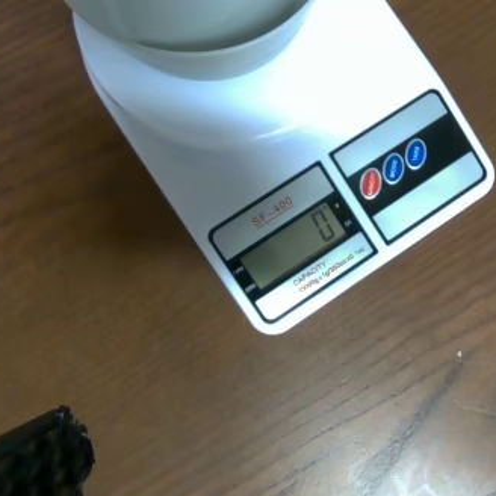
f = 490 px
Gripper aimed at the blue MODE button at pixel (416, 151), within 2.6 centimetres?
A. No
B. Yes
A
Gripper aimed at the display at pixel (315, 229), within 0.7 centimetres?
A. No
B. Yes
A
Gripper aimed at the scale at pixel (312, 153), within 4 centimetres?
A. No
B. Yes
B
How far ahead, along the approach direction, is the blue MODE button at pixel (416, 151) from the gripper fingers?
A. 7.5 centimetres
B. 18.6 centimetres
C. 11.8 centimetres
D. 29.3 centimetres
B
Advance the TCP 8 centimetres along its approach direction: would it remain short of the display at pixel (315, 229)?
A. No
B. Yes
B
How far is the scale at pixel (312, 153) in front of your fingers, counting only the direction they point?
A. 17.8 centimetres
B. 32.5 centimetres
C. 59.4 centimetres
A
